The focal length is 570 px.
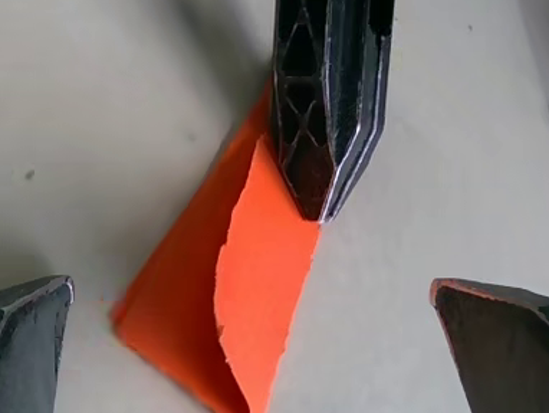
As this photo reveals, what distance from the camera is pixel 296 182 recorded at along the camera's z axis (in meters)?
0.155

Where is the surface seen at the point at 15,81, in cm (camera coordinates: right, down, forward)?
(-5.6, -2.7, 11.7)

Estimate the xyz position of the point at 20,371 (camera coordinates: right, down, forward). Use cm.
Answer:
(-3.5, 2.3, 7.3)

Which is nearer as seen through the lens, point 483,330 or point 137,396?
point 483,330

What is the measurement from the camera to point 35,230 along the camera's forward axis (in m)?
0.109

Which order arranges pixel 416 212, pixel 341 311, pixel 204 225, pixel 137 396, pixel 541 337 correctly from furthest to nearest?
pixel 416 212 → pixel 341 311 → pixel 204 225 → pixel 137 396 → pixel 541 337

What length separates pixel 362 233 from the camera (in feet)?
0.614

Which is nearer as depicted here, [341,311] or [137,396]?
[137,396]

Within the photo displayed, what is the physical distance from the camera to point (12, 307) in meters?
0.075

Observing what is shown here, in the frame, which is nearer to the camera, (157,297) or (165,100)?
(157,297)

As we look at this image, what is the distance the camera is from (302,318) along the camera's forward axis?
0.513 feet

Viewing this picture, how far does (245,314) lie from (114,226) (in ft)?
0.118

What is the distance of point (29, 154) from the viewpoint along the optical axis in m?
0.114

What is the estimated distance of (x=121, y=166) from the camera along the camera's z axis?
5.12 inches

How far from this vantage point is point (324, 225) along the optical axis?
0.577 ft

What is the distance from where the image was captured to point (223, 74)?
6.64 inches

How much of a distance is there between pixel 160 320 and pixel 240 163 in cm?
5.2

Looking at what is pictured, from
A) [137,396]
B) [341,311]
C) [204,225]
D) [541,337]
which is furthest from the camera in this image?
[341,311]

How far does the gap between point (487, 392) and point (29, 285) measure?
0.078 m

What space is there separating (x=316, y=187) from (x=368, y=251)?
0.146 feet

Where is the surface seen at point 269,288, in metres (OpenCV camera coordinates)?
(-0.001, 0.021, 0.141)

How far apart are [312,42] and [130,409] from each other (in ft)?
0.314

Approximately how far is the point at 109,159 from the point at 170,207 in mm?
19
